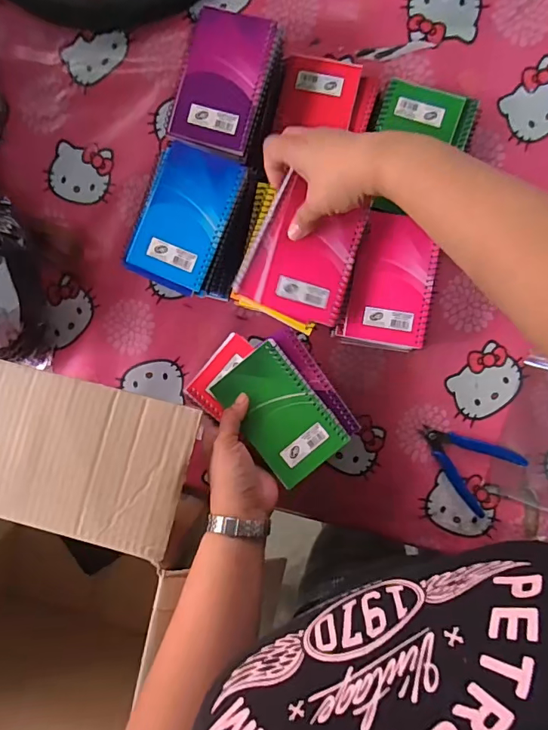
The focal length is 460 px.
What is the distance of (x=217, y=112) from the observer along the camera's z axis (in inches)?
18.36

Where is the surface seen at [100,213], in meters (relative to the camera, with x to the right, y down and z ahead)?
(-0.209, -0.182, 0.552)

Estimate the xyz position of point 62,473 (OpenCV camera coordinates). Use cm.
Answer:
(-19.4, 10.0, 42.1)

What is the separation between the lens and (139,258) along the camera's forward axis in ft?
1.540

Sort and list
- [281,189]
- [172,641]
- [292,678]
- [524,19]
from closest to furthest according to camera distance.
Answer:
[292,678] → [172,641] → [281,189] → [524,19]

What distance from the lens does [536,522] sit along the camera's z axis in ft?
1.752

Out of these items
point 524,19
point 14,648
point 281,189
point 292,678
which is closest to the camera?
point 292,678

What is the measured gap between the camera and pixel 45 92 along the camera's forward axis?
21.62 inches

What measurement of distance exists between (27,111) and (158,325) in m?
0.302

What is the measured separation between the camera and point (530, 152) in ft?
1.656

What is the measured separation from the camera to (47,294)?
0.560 metres

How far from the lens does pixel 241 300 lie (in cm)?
48.3

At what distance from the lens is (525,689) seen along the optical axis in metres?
0.193

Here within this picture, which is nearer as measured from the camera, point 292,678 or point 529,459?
point 292,678

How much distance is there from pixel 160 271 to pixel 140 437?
170mm

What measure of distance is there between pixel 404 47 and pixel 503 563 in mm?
530

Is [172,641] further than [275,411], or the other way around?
[275,411]

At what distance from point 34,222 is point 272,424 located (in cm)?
37.7

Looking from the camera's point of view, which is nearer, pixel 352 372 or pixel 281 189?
pixel 281 189

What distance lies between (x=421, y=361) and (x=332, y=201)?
24.0cm

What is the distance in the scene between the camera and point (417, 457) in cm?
54.1

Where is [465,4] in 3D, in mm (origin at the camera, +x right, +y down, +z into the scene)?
(209, -394, 500)

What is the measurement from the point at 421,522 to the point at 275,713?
0.357 meters
